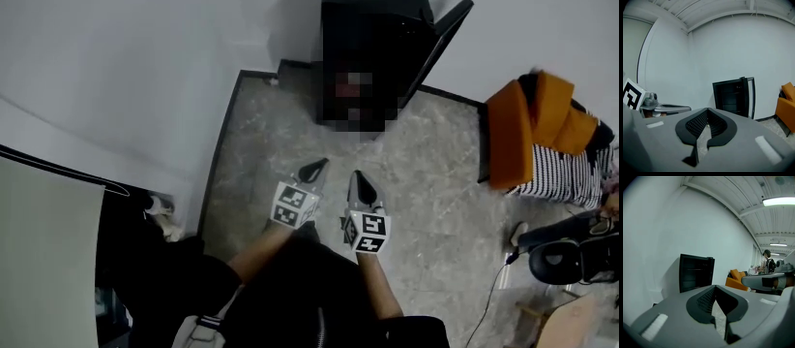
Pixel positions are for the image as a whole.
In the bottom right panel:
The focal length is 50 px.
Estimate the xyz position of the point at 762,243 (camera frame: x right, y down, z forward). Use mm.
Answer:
(4343, -1561, 2622)

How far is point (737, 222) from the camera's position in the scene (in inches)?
56.74

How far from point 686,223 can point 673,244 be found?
45.7 cm

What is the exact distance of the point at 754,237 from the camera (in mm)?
2189

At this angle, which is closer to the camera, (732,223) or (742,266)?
(732,223)

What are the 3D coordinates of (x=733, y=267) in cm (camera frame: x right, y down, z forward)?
(81.5, 17.8, 155.1)

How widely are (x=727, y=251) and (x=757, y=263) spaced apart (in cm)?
488.0

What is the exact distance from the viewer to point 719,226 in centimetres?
109.8

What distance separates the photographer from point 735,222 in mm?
1391

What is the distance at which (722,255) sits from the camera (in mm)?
1249

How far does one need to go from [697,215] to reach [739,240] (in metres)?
1.584

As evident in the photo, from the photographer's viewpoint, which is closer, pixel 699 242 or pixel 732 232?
pixel 699 242

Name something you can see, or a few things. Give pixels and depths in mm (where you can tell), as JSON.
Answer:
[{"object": "backpack", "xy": [768, 265]}, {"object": "fridge", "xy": [695, 271], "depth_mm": 887}]

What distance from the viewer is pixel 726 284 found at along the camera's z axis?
142.0 cm

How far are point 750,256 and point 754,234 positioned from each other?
4.686 ft

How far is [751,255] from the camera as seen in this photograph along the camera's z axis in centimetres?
239.4

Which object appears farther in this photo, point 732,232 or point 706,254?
point 732,232

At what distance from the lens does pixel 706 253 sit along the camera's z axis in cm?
103.4
